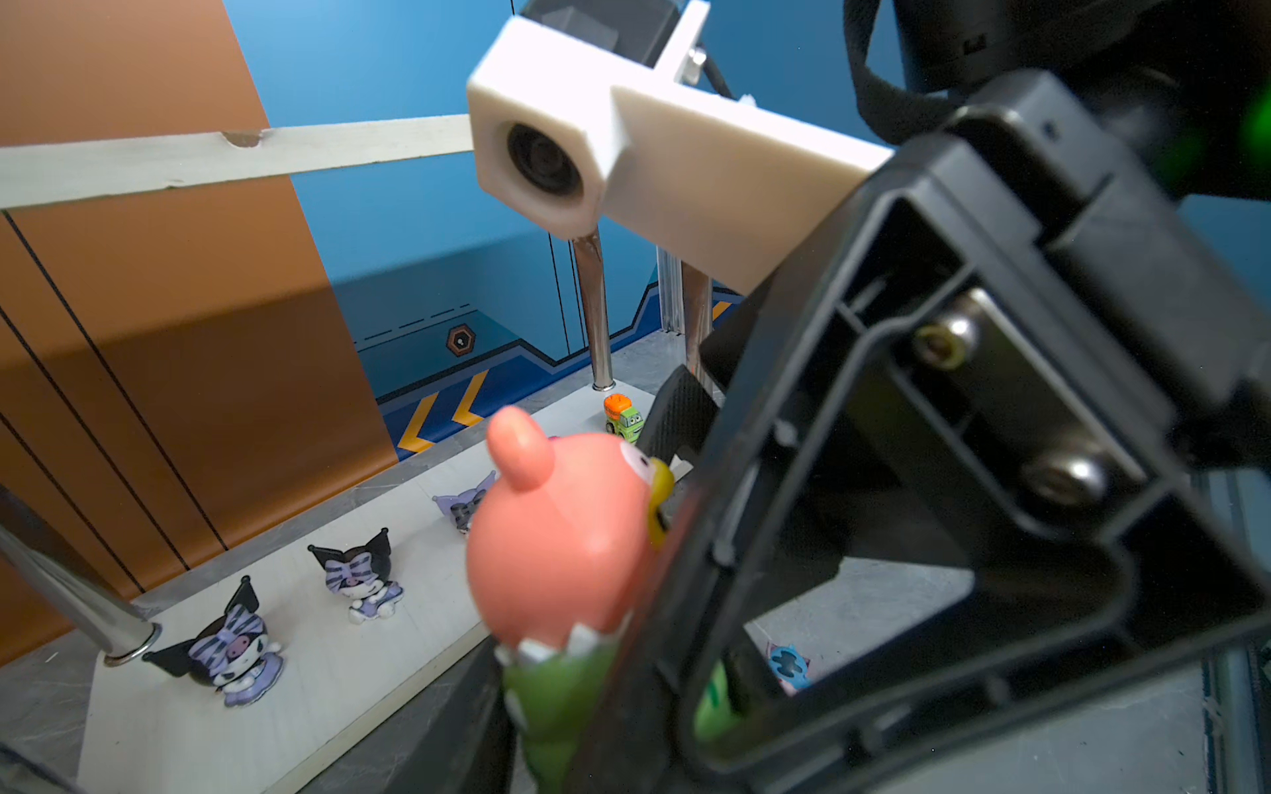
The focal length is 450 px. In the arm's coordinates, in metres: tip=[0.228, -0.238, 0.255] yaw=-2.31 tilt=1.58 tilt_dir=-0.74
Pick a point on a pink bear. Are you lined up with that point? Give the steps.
Pink bear: at (563, 536)
Where the gripper would land if lowered straight down: (615, 646)
Offset right in the image ≈ -0.005 m
Offset up in the image ≈ -0.010 m, after correcting for the viewing angle (in raw pixels, the point is above the landing spot)
Image right, in the arm's axes = (cos(yaw), sin(yaw)) = (cos(-2.31), sin(-2.31)) = (-0.674, -0.739)
Image up, in the arm's axes = (-sin(yaw), cos(yaw)) = (0.739, -0.674)
Move = offset right × image right + offset up × image up = -0.005 × (-0.674, -0.739) + (-0.010) × (0.739, -0.674) = (-0.004, 0.010) m
Target = tip + move = (0.228, -0.238) + (-0.004, 0.010) = (0.224, -0.228) m
Distance to move = √((-0.004)² + 0.010²) = 0.011 m
Lined up (within 0.02 m)? 0.011 < 0.02, so yes
